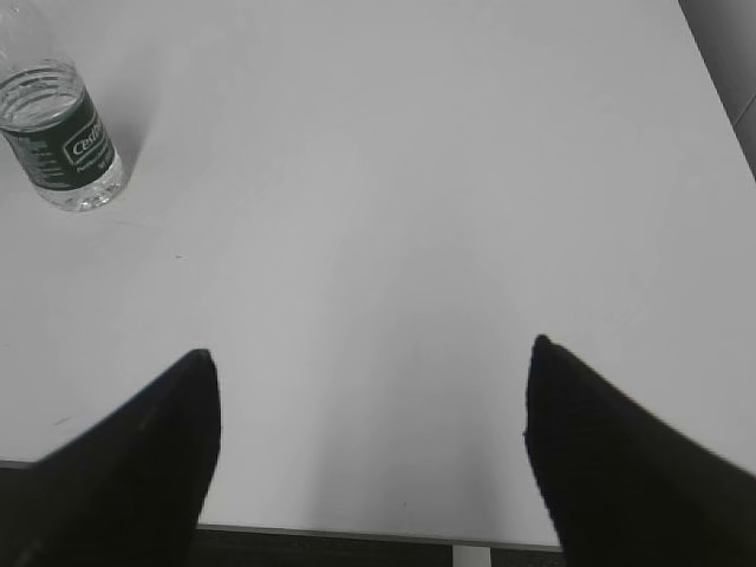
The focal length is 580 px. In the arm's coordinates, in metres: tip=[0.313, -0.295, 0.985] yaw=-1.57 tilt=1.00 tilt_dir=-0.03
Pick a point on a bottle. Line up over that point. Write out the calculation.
Bottle: pixel (59, 131)
Going straight down, the gripper lands at: (347, 535)
Offset right in the picture ≈ -0.176 m
Offset up in the picture ≈ 0.215 m
Picture right, in the arm's axes = (cos(yaw), sin(yaw)) = (cos(-1.57), sin(-1.57)) = (0.001, -1.000)
Picture up, in the arm's axes = (-sin(yaw), cos(yaw)) = (1.000, 0.001)
Move = offset right × picture right + offset up × picture up = -0.176 × (0.001, -1.000) + 0.215 × (1.000, 0.001) = (0.215, 0.176) m
New position = tip + move = (0.313, -0.295) + (0.215, 0.176) = (0.528, -0.119) m
Distance to move = √(0.215² + 0.176²) = 0.278 m
Lined up before moving (within 0.02 m)? 0.278 ≥ 0.02, so no
